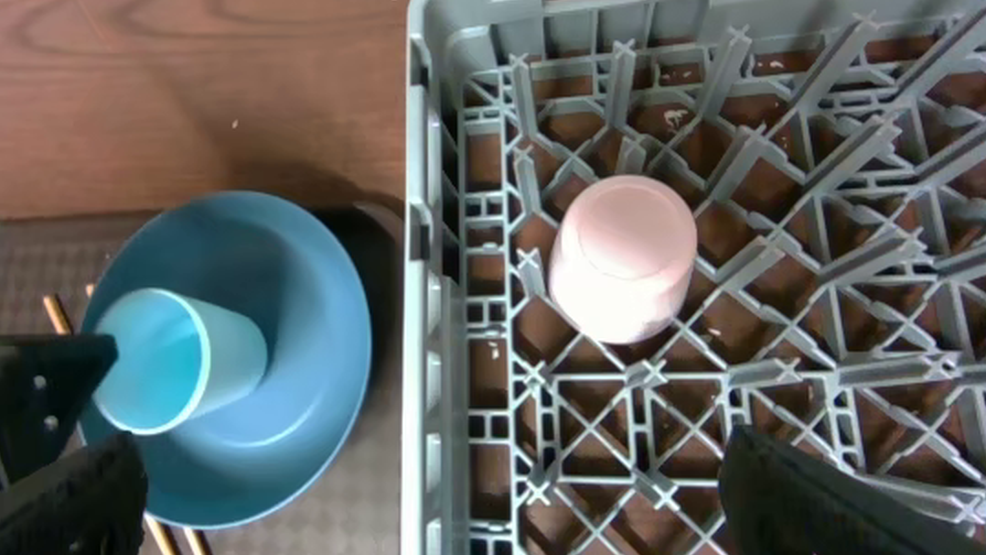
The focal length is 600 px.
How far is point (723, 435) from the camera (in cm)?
30.9
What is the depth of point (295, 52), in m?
0.458
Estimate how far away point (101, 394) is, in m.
0.309
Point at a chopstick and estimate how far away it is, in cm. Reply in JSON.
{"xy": [52, 303], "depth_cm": 44.7}
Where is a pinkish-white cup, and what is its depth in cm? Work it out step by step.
Pixel: (626, 244)
Edges: (554, 242), (689, 275)
Apparent span = √((689 − 554)² + (275 − 242)²) = 139 px
Real span ≈ 5.8 cm
Distance = focal length × real span / apparent span = 600 × 5.8 / 139 = 25.0 cm
